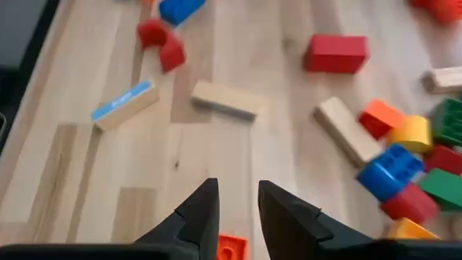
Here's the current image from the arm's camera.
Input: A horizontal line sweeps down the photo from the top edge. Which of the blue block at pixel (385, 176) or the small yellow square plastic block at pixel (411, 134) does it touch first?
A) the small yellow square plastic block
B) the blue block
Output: A
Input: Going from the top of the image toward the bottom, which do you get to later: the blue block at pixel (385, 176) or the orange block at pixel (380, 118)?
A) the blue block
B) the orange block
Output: A
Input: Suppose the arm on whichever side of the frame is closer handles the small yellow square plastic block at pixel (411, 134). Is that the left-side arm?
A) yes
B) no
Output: B
